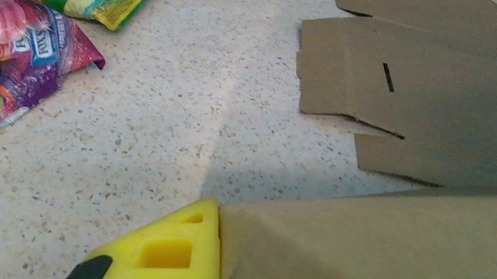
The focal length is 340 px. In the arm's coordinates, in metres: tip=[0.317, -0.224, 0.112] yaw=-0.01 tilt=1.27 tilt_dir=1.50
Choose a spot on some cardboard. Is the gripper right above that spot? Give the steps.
Cardboard: pixel (409, 69)
Where the gripper would land: below the image
Gap right in the image ≈ 0.199 m
Gap up in the image ≈ 0.215 m
Image right, in the arm's axes = (cos(yaw), sin(yaw)) = (cos(-0.01), sin(-0.01)) = (1.000, -0.010)
Image up, in the arm's axes = (-sin(yaw), cos(yaw)) = (0.010, 1.000)
Move = gap right * image right + gap up * image up = 0.199 * (1.000, -0.010) + 0.215 * (0.010, 1.000) = (0.201, 0.213) m
Goal = tip + move = (0.317, -0.224) + (0.201, 0.213) = (0.518, -0.011) m
Length of the move = sqrt(0.201^2 + 0.213^2) = 0.293 m
Lined up (within 0.02 m)? 0.293 >= 0.02, so no
